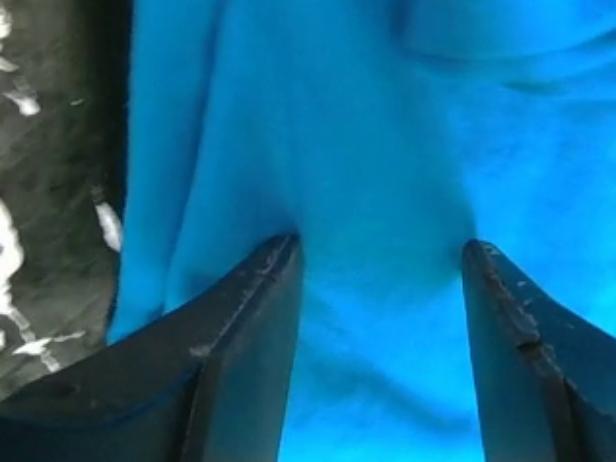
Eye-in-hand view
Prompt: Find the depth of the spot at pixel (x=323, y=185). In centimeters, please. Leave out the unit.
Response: 14.1

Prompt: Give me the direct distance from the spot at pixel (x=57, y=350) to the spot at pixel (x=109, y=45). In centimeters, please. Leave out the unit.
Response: 6.2

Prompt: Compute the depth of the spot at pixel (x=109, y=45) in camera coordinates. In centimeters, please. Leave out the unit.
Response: 12.8

